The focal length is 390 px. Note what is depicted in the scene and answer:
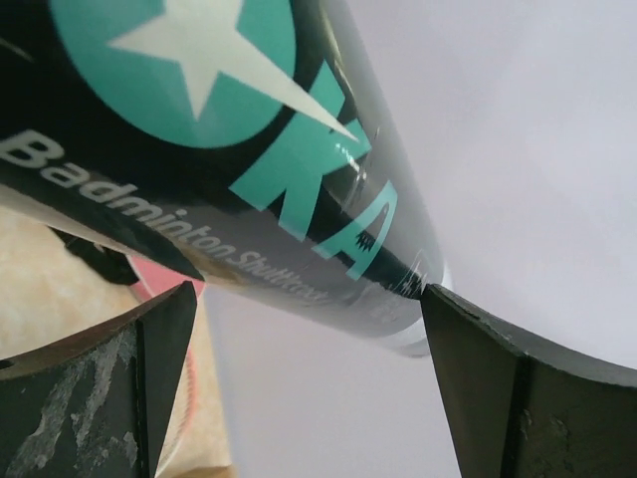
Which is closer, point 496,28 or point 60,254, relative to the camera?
point 60,254

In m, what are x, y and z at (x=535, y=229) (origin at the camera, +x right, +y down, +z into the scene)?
(0.261, -0.015, 0.464)

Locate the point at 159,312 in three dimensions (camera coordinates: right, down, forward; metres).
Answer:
(-0.047, 0.021, 0.115)

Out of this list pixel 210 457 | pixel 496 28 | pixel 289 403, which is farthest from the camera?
pixel 289 403

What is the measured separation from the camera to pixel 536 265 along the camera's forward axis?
1.528 ft

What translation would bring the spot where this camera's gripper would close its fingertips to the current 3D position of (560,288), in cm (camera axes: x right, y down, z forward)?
(28.6, 3.3, 30.1)

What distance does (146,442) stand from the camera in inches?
4.18

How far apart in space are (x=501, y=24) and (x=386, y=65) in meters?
0.16

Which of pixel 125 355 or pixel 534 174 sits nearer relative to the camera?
pixel 125 355

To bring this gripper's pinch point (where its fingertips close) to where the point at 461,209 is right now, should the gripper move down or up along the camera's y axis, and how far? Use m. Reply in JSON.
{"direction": "up", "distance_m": 0.064}

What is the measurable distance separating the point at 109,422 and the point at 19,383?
3.1 centimetres

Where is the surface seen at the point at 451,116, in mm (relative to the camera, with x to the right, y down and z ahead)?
(179, -170, 524)

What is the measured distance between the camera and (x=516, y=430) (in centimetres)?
8.2

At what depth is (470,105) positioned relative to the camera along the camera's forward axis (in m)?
0.51

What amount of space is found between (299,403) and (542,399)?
2.165 feet

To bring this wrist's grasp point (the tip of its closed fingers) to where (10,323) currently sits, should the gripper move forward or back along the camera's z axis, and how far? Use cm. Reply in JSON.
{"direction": "forward", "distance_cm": 18.1}

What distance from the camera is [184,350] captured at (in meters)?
0.14

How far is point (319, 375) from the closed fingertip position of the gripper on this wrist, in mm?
563

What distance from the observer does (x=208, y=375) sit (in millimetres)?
654

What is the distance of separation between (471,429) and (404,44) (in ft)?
1.90

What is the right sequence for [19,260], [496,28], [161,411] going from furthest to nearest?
[496,28] → [19,260] → [161,411]

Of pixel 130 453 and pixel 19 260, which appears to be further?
pixel 19 260

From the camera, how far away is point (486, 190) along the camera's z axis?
0.50 metres

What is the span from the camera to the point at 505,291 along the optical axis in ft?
1.61

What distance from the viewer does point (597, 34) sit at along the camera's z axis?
1.374ft

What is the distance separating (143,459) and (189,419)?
53.2 centimetres

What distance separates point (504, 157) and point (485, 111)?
0.07 metres
